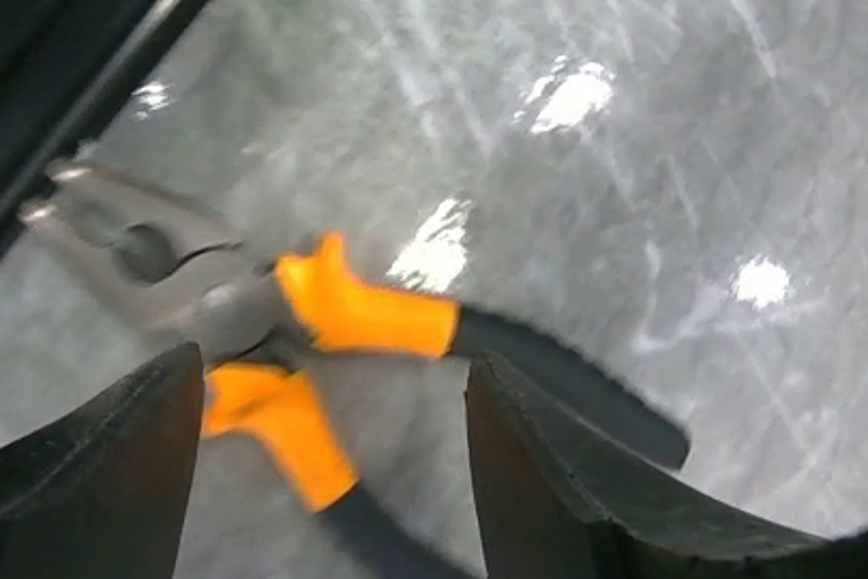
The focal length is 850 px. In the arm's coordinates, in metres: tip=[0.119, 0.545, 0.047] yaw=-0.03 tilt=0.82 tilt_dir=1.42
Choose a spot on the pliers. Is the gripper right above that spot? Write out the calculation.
Pliers: at (155, 256)
Going straight down, the gripper lands at: (321, 350)
Error right in the image ≈ -0.034 m
Error up in the image ≈ 0.018 m
Image right, in the arm's axes = (cos(yaw), sin(yaw)) = (cos(-0.03), sin(-0.03)) = (1.000, -0.030)
Image up, in the arm's axes = (-sin(yaw), cos(yaw)) = (0.030, 1.000)
Move = error right × image right + error up × image up = -0.034 × (1.000, -0.030) + 0.018 × (0.030, 1.000) = (-0.033, 0.019) m
New position = tip + move = (0.119, 0.545) + (-0.033, 0.019) = (0.086, 0.564) m
Distance to move = √((-0.033)² + 0.019²) = 0.038 m
Lined up (within 0.02 m)? 0.038 ≥ 0.02, so no
